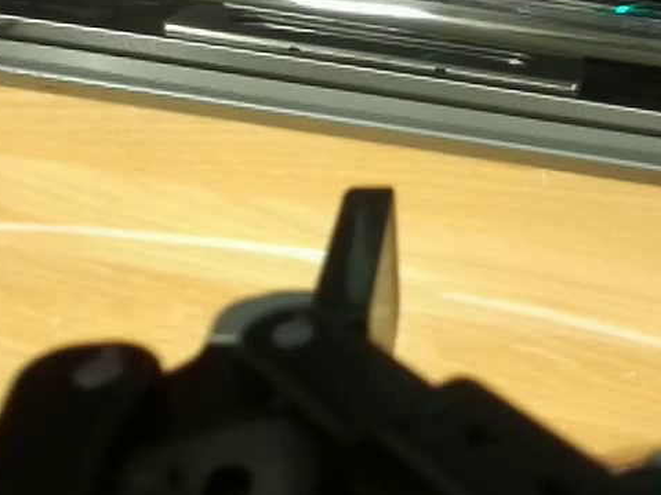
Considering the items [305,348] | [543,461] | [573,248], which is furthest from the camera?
[573,248]

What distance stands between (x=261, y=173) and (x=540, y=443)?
1.172 ft

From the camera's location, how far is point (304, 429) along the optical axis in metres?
0.11

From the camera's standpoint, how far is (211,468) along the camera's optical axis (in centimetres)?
11.6

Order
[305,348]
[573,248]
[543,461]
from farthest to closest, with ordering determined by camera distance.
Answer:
1. [573,248]
2. [305,348]
3. [543,461]

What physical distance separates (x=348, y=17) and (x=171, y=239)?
124 mm

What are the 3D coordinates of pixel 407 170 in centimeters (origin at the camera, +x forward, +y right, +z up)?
(41.7, 3.2, 3.2)

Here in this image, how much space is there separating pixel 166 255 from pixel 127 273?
0.070 ft

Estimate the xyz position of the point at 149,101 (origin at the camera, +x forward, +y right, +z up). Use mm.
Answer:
(441, -74, 62)

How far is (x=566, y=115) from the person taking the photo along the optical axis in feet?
1.39

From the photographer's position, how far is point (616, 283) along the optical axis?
0.41m

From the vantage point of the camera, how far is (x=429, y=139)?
410 mm

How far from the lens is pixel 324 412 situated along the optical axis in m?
0.10

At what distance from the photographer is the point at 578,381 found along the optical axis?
425 millimetres

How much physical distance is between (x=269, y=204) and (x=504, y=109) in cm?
10.8

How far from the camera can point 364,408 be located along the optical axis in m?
0.10

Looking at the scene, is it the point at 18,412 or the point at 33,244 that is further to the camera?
the point at 33,244

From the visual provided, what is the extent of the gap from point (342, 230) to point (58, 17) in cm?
37.1

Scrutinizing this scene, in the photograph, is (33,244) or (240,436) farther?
(33,244)

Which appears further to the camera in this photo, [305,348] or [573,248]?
[573,248]

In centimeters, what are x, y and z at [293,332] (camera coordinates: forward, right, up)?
(11.5, -0.4, -0.9)

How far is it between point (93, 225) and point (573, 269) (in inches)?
8.35

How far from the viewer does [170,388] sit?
0.11 meters
